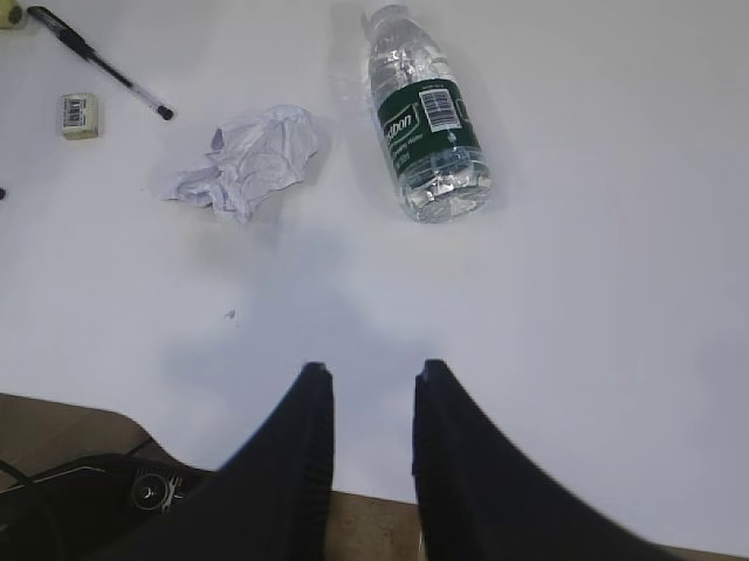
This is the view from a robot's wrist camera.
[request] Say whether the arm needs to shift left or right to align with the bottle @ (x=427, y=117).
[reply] right
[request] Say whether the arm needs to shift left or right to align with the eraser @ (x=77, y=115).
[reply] left
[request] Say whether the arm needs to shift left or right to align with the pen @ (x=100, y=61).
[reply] left
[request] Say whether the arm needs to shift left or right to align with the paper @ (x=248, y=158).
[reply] left
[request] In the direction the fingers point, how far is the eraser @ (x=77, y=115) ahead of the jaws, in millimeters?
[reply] 333
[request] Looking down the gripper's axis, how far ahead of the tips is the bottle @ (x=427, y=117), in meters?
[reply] 0.284
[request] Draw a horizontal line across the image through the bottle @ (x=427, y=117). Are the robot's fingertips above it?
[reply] no
